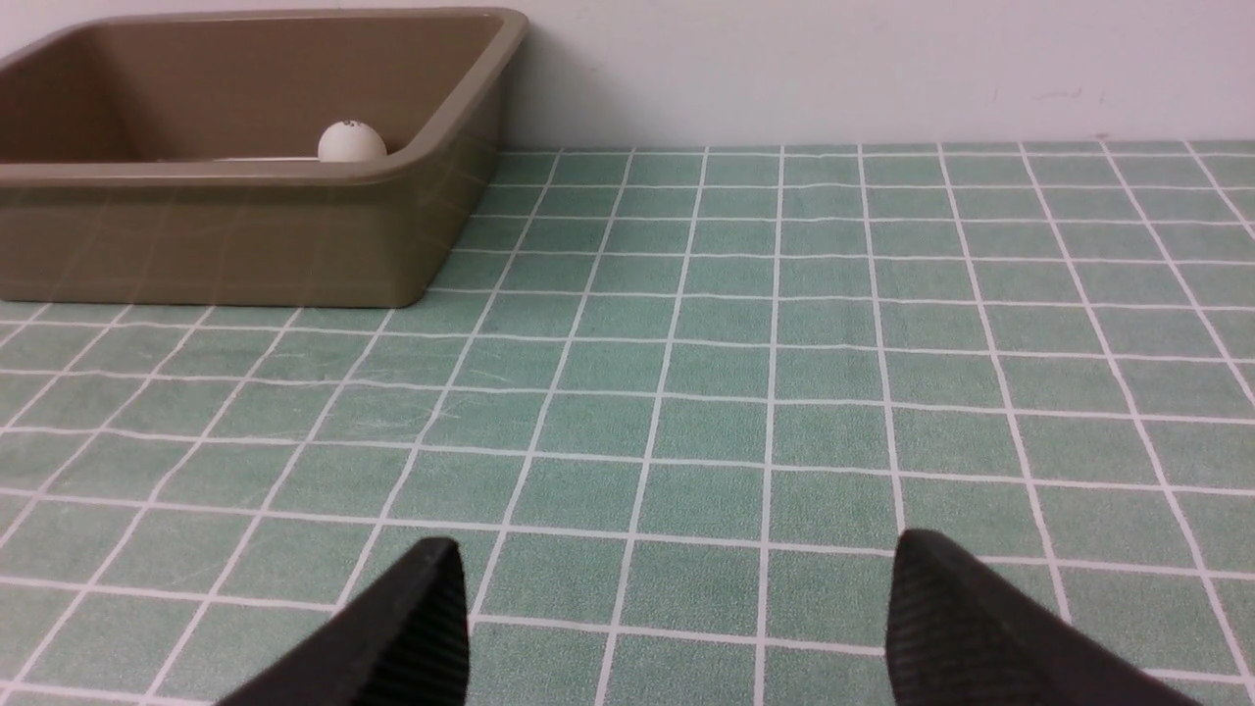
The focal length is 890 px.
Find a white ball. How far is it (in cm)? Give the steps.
Location: (350, 143)
Opposite edges: (319, 143), (381, 139)
Span in pixels = sqrt((381 - 319)^2 + (143 - 139)^2) = 62 px
True span ≈ 3.7 cm
Depth = focal length * true span / span in pixels = 890 * 3.7 / 62 = 53.1 cm
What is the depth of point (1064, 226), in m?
0.475
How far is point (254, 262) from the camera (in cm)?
43.3
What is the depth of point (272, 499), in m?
0.352
